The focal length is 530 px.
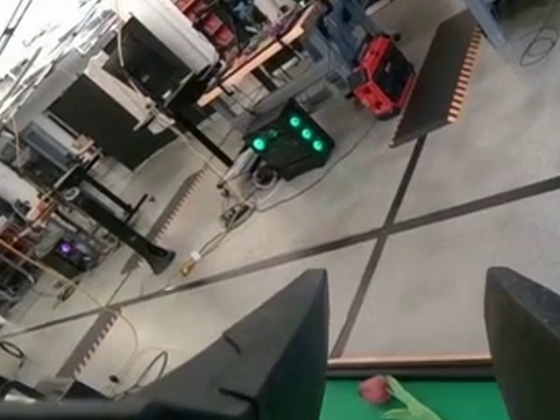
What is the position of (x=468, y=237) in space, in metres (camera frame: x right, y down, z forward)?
(0.763, 0.110, 2.083)

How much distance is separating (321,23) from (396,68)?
0.56 m

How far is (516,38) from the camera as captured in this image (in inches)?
113.11

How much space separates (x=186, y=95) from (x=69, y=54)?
1566 millimetres

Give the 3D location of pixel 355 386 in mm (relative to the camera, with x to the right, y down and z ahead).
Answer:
(109, 250, 756)

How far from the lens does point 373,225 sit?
269.8 centimetres

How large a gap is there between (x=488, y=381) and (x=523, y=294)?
56.9 cm

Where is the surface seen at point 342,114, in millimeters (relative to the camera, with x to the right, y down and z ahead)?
(484, -733, 4056)

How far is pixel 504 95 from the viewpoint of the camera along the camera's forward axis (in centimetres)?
257.1

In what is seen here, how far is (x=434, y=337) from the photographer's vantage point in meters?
1.87

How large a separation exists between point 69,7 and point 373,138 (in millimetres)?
3203

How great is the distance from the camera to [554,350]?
0.244ft

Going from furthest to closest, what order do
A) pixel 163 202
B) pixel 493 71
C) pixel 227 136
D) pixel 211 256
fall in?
1. pixel 163 202
2. pixel 227 136
3. pixel 211 256
4. pixel 493 71

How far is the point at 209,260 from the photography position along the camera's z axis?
407.1cm

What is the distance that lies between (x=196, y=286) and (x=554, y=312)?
12.906 feet

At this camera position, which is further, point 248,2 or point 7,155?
point 7,155

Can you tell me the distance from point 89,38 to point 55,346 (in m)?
2.85

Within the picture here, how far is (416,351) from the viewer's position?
189.3 cm

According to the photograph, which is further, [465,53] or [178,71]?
[178,71]

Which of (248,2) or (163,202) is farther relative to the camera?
(163,202)

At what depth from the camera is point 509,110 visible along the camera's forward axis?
8.097ft

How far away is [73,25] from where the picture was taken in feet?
16.58

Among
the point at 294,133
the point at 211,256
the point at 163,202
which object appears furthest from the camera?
the point at 163,202
